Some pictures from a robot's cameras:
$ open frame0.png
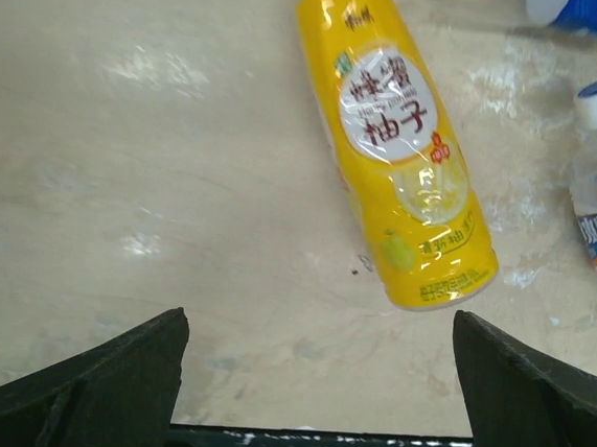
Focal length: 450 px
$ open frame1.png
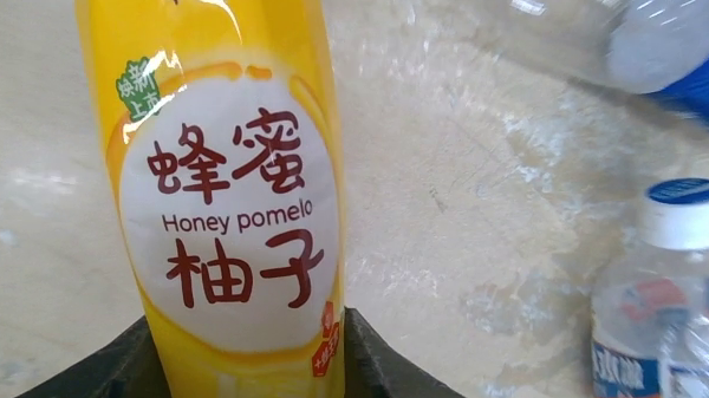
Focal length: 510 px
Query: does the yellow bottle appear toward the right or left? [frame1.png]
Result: left
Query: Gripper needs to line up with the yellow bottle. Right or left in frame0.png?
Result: right
